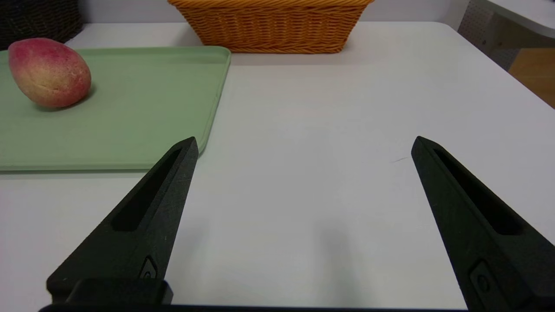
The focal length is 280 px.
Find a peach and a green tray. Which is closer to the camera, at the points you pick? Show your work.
Peach: at (50, 73), depth ≈ 30.1 cm
Green tray: at (149, 106), depth ≈ 33.5 cm
Compare the depths: 30.1 < 33.5
Closer: peach
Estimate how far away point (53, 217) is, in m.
0.223
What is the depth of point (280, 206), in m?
0.229
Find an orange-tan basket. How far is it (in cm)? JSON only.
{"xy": [257, 26], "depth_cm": 40.7}
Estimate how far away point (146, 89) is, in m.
0.366
